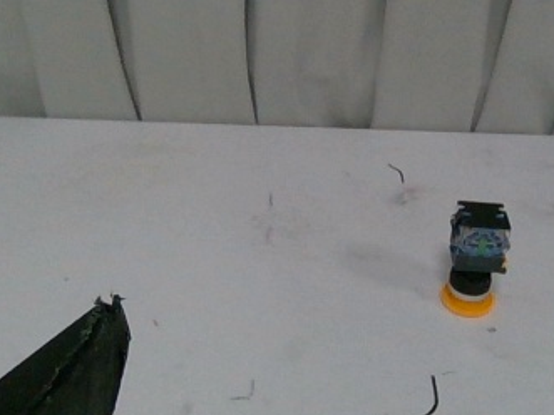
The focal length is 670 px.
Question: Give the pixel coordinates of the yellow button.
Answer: (477, 261)

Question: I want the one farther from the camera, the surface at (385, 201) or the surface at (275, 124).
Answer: the surface at (275, 124)

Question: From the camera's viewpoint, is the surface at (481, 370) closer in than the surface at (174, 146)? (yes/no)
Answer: yes

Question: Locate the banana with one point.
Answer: not in view

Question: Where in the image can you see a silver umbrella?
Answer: not in the image

